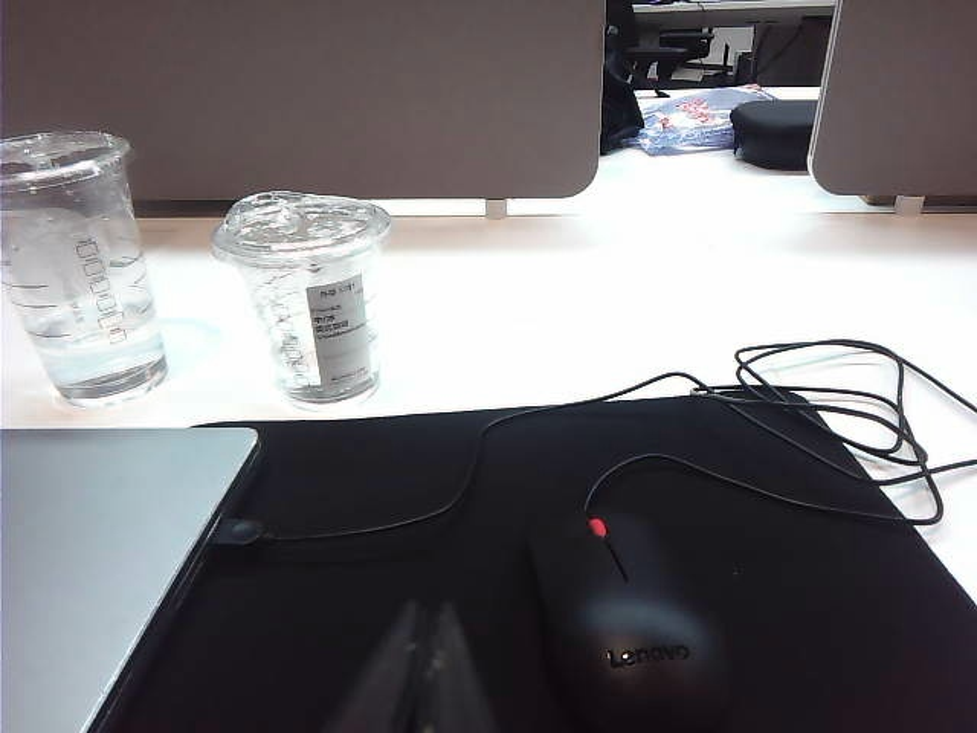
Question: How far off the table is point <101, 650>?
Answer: Roughly 1.9 centimeters

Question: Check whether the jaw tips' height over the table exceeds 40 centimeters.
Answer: No

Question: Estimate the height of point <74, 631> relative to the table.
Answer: Roughly 1.9 centimeters

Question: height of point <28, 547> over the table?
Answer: Roughly 2.1 centimeters

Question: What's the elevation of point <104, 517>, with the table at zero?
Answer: Roughly 2.1 centimeters

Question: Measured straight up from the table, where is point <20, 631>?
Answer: Roughly 2.0 centimeters

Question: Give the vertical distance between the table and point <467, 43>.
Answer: Roughly 16.6 centimeters

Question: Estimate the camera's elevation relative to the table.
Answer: Roughly 22.3 centimeters

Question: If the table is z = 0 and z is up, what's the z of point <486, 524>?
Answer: Roughly 0.0 centimeters

